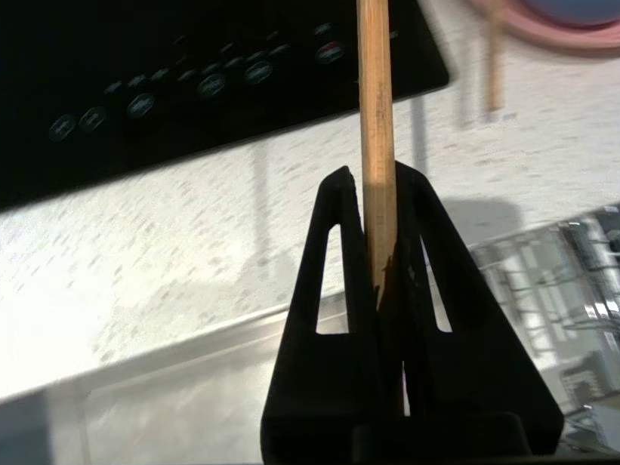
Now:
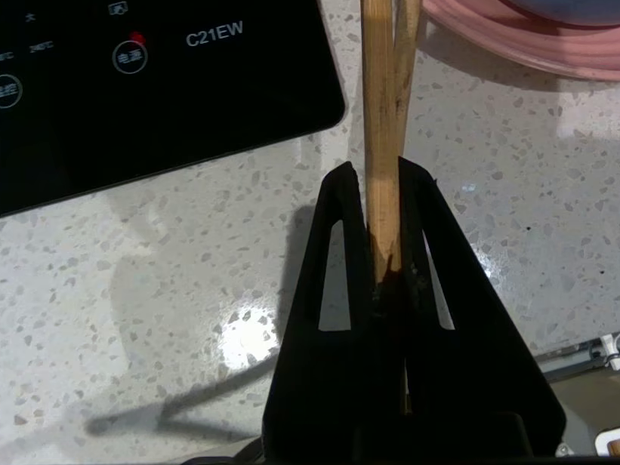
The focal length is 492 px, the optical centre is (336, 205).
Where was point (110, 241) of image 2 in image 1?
[320, 154]
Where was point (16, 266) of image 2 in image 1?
[261, 170]
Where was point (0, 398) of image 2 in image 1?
[252, 249]
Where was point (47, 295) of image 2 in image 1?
[281, 187]
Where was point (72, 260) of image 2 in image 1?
[297, 166]
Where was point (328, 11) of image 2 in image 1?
[443, 27]
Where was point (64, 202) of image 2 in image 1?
[291, 133]
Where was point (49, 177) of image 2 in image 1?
[287, 116]
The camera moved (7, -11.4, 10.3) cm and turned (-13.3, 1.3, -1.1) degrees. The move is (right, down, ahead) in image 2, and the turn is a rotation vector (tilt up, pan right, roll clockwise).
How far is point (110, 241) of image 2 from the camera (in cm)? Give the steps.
In image 1: (320, 154)
Lens distortion: small
Without the rotation = (320, 154) rotated by (13.3, -1.3, 1.1) degrees = (310, 33)
Parallax in y = 33 - 241 = -208 px
Pixels from centre = 33 - 205 = -172 px
Depth = (focal length * move down - pixels from centre * move ahead) / parallax = (492 * (-11.4) - (-172) * 10.3) / (-208) = (-5608.8 - (-1771.6)) / (-208) = -3837.2 / (-208) = 18.4 cm
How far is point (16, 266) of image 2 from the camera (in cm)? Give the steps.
In image 1: (261, 170)
Lens distortion: small
Without the rotation = (261, 170) rotated by (13.3, -1.3, 1.1) degrees = (248, 49)
Parallax in x = 248 - 16 = 232 px
Pixels from centre = 248 - 336 = -88 px
Depth = (focal length * move right - pixels from centre * move ahead) / parallax = (492 * 7 - (-88) * 10.3) / 232 = (3444 - (-906.4)) / 232 = 4350.4 / 232 = 18.8 cm
